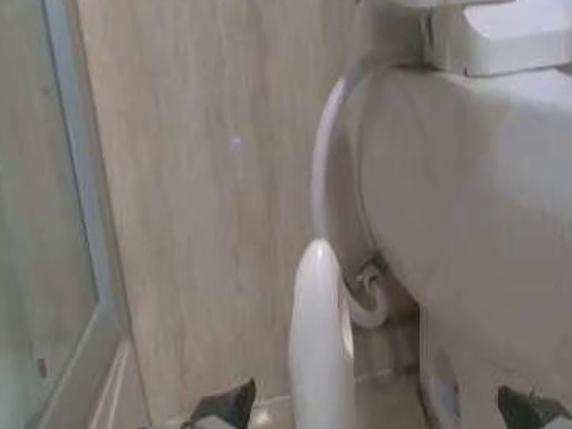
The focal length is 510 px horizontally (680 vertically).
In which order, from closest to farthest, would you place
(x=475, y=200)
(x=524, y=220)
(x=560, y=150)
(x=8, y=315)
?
(x=560, y=150) < (x=524, y=220) < (x=475, y=200) < (x=8, y=315)

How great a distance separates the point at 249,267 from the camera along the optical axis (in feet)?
2.618

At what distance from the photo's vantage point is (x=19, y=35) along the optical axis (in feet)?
2.147

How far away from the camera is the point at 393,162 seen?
1.758 feet

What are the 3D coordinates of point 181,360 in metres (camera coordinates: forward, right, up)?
(0.806, -0.159, -0.169)

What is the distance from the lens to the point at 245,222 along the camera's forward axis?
78.5 cm

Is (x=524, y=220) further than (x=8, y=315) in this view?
No

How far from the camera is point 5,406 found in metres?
0.532

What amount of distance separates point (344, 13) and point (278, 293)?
334 mm

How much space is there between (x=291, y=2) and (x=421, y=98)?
1.099 feet

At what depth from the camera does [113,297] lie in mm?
721

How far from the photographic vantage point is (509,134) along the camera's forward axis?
0.339 metres

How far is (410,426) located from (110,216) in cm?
49.8

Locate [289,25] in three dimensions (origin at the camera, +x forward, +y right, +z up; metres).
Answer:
(0.742, 0.007, 0.202)

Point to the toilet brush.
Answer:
[321,344]

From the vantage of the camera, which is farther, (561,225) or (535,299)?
(535,299)

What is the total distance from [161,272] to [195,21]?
0.274 meters

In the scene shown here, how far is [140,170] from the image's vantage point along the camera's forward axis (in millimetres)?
749
